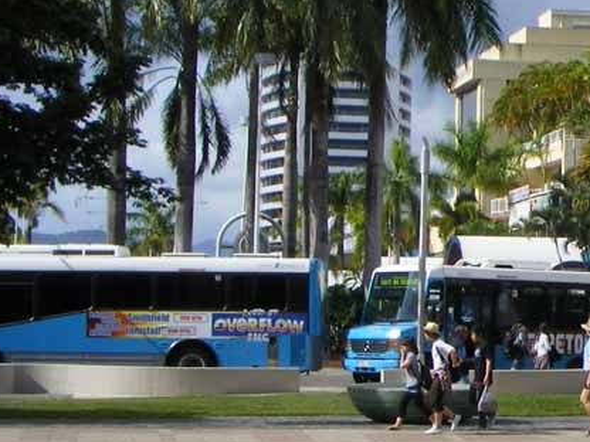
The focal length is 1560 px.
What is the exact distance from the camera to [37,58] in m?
21.9

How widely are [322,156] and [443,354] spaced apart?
60.8 feet

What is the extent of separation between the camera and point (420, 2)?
39.5m

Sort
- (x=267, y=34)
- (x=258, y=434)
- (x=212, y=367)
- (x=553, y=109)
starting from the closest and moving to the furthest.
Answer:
1. (x=258, y=434)
2. (x=212, y=367)
3. (x=267, y=34)
4. (x=553, y=109)

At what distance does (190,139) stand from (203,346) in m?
6.24

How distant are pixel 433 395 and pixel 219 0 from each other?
20191 mm

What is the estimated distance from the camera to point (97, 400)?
3020 centimetres

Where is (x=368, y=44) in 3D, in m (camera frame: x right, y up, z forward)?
(1.80, 4.36, 38.53)

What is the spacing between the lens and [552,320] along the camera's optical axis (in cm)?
3971

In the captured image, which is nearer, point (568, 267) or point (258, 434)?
point (258, 434)

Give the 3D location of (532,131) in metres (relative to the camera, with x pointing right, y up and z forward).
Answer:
(11.92, 4.52, 78.04)

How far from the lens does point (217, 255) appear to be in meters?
40.8

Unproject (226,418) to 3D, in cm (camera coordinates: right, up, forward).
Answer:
(-112, -323, 2562)

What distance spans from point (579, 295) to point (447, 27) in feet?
25.3

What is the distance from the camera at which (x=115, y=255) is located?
37862 mm

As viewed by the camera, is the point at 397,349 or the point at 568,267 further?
the point at 568,267

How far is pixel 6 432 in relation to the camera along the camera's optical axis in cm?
2305

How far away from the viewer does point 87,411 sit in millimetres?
26414

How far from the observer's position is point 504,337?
38.7 m

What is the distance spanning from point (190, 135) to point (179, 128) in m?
1.14

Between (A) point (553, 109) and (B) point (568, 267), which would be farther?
(A) point (553, 109)

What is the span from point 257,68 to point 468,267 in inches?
329

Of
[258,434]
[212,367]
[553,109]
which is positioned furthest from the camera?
[553,109]
